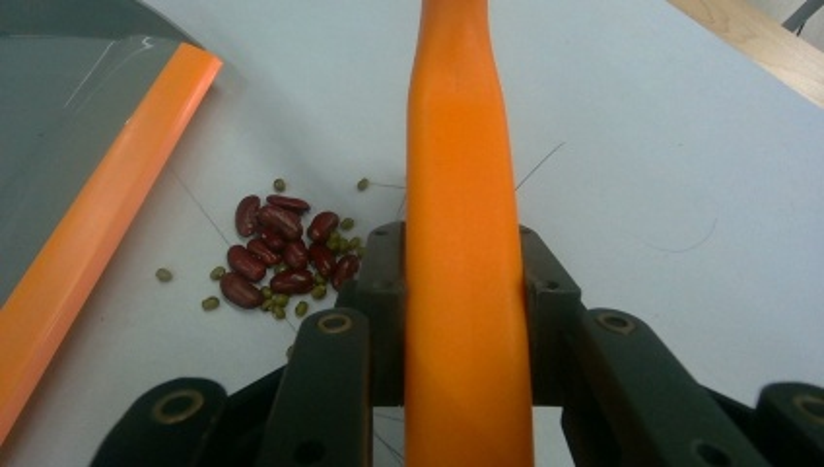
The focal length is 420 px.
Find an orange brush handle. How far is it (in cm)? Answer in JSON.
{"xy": [467, 395], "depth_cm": 7.2}
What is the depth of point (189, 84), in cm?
16.4
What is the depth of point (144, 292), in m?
0.147
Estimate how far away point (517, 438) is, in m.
0.070
